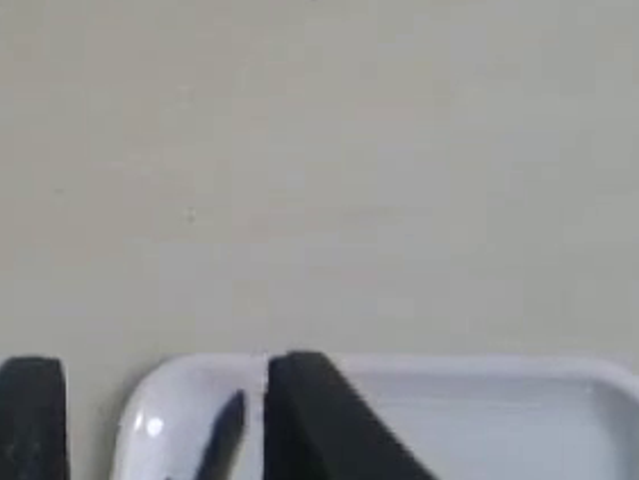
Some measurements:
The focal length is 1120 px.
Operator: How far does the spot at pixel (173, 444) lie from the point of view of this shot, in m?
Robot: 0.431 m
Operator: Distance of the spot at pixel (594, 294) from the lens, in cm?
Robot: 40.5 cm
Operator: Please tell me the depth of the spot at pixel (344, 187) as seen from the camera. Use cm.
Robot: 45.4 cm
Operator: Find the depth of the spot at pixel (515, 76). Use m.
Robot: 0.449 m
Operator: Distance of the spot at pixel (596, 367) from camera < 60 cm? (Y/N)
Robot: Y
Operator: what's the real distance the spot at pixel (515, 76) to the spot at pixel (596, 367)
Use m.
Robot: 0.123 m
